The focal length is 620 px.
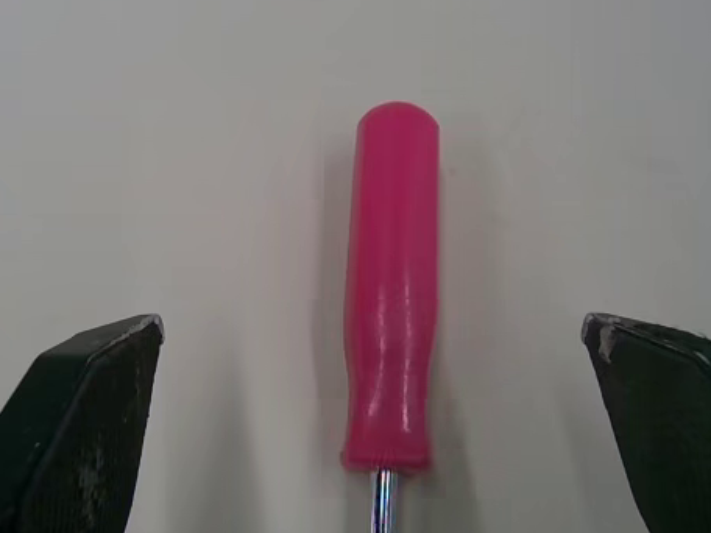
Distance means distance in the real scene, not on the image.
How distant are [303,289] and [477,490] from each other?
5.9 cm

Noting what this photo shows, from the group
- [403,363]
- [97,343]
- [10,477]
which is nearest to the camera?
[10,477]

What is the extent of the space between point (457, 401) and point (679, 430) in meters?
0.06

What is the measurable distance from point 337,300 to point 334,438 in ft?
0.11

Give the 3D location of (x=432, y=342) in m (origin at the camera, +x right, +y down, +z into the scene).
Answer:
(0.016, 0.016, 0.132)

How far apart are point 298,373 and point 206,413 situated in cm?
2.2

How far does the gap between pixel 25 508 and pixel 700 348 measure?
7.8cm

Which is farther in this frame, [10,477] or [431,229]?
[431,229]

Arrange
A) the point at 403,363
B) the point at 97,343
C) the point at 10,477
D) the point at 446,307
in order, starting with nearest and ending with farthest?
the point at 10,477, the point at 97,343, the point at 403,363, the point at 446,307

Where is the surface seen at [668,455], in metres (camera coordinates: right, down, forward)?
(0.040, 0.024, 0.081)

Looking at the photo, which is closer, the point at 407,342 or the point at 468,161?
the point at 407,342

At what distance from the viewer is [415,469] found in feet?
0.40

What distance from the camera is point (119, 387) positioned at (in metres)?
0.08

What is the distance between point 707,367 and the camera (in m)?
0.07

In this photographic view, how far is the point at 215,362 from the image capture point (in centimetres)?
13.9

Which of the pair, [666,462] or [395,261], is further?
[395,261]

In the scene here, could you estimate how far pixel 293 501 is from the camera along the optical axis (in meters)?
0.13

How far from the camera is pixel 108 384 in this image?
2.93 inches

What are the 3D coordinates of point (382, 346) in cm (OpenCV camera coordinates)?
(0.6, 1.7, 12.8)

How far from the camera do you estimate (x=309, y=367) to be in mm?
139

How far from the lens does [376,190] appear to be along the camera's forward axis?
140 mm

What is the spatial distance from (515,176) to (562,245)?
2.2 cm

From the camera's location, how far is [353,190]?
14.8 cm
